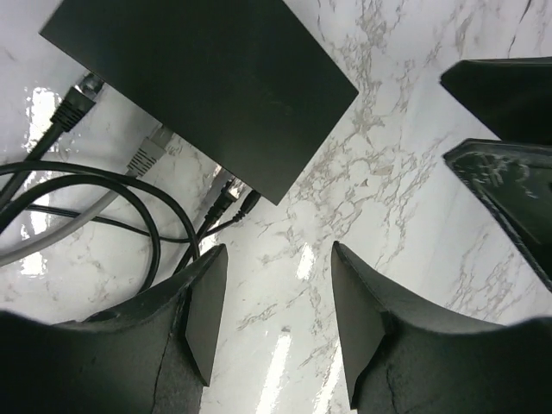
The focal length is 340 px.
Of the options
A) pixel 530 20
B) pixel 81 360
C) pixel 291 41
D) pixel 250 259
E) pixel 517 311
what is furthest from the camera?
pixel 517 311

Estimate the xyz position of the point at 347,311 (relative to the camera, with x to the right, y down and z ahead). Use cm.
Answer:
(2.3, 3.5, 11.5)

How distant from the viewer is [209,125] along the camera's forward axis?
0.651 ft

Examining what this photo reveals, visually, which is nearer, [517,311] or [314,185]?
[314,185]

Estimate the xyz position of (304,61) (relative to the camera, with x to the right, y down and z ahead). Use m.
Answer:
(0.015, -0.092, 0.211)

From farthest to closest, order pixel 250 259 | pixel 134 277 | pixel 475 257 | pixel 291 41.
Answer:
pixel 475 257 → pixel 250 259 → pixel 134 277 → pixel 291 41

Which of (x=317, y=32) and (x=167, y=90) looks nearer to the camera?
(x=167, y=90)

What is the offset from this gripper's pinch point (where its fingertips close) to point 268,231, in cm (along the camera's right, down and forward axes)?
(-0.8, 0.0, 12.0)

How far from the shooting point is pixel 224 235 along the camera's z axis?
9.98 inches

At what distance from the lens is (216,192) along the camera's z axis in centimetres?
24.0

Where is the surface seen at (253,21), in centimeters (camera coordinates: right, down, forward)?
(-1.6, -10.6, 19.1)

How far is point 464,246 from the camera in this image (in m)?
0.397

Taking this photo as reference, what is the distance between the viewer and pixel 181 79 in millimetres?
184

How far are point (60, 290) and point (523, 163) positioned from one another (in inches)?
10.04

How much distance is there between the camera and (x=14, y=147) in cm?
18.1

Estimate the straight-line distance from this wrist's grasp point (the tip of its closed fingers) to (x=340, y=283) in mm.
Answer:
33

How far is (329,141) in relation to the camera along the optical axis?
0.882ft

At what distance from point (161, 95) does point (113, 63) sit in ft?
0.088

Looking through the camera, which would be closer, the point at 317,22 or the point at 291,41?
the point at 291,41

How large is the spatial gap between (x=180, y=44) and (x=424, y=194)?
264 millimetres

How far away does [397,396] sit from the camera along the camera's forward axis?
2.71 inches

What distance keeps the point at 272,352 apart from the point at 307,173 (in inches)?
6.69

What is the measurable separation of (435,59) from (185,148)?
227 mm

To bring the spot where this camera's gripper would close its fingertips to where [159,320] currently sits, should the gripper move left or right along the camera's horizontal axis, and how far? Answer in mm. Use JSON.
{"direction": "left", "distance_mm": 24}

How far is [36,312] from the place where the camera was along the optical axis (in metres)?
0.212

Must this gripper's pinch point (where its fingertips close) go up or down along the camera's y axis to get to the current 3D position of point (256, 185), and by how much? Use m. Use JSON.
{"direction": "up", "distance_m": 0.034}

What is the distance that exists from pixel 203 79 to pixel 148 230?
0.099 metres
